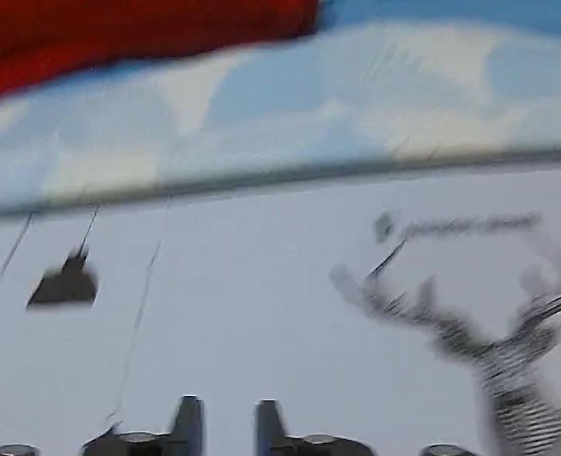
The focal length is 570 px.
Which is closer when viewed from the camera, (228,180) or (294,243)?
(294,243)

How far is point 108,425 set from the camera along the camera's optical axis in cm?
32.0

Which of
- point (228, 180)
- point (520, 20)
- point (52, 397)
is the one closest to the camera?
point (52, 397)

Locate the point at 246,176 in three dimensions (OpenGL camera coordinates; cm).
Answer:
(-3.0, 4.5, -50.6)

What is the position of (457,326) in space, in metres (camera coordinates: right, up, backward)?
(0.115, -0.061, -0.350)

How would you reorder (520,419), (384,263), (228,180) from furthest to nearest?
1. (228,180)
2. (384,263)
3. (520,419)

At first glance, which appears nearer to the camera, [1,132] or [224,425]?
[224,425]

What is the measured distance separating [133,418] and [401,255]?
8.53 inches

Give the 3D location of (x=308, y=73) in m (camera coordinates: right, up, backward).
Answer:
(0.034, 0.178, -0.641)

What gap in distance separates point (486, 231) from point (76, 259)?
1.073 ft

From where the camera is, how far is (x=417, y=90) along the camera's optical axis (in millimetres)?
586

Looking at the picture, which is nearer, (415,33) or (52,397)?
(52,397)

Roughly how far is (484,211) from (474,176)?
0.152 feet

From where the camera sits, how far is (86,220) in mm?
488

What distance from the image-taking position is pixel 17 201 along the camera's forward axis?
1.708 feet

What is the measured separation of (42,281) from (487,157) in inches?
15.67

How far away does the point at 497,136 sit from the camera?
0.507 m

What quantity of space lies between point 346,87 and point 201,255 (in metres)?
0.281

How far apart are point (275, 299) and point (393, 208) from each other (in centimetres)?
13.0

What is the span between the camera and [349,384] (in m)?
0.327

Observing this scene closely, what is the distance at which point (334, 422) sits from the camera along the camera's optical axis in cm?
30.7

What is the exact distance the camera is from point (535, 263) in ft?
1.256

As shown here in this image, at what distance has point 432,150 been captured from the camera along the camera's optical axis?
0.498m
